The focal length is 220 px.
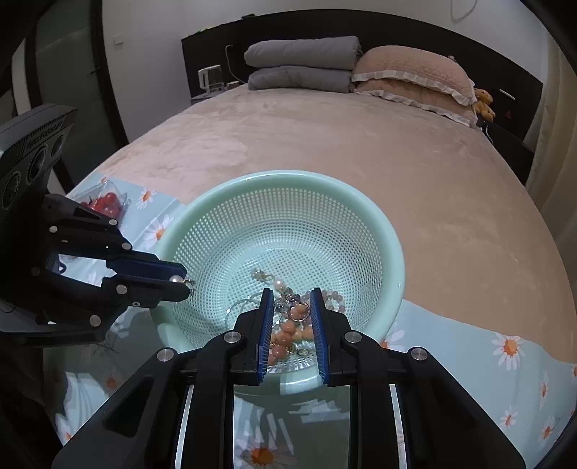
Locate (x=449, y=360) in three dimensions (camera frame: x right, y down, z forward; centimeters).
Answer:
(15.6, 11.6, 14.8)

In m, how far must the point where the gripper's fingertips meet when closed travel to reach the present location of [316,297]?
0.024

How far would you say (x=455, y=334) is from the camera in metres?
0.164

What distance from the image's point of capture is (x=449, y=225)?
271mm

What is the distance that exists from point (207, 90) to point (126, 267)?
1.771 meters

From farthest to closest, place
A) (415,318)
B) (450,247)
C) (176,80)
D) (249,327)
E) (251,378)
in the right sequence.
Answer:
1. (176,80)
2. (450,247)
3. (415,318)
4. (249,327)
5. (251,378)

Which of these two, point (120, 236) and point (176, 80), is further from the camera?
point (176, 80)

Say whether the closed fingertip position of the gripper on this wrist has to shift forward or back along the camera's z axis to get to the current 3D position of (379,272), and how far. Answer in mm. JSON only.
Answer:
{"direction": "forward", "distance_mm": 37}

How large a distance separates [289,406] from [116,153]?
94.6 centimetres

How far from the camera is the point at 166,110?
159.8 centimetres

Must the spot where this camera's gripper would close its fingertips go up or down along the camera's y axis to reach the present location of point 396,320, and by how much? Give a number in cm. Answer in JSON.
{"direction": "down", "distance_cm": 4.1}

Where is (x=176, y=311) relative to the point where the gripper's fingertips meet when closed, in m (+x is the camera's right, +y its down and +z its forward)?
(-0.091, 0.022, 0.028)

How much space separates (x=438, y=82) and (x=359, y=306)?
1.148 metres

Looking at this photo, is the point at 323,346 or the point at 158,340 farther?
the point at 158,340

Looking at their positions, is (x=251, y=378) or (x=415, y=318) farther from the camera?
(x=415, y=318)

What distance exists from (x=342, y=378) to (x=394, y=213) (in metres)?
0.279

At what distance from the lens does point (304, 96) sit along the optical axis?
841mm

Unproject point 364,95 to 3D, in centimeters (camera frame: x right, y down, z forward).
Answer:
(39.6, -74.3, 91.5)

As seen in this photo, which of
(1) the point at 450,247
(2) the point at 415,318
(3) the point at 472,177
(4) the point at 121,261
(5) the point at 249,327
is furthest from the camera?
(3) the point at 472,177

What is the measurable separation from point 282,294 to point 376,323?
4.50 inches

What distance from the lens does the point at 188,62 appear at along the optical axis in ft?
4.850

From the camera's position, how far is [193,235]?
0.693ft

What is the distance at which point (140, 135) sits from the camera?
1.468 meters

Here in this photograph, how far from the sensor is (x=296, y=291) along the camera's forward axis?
0.728 ft

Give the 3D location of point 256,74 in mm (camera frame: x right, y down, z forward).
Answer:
(-180, -968, 1030)

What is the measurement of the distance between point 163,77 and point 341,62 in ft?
5.323

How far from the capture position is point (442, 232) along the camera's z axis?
0.263 m
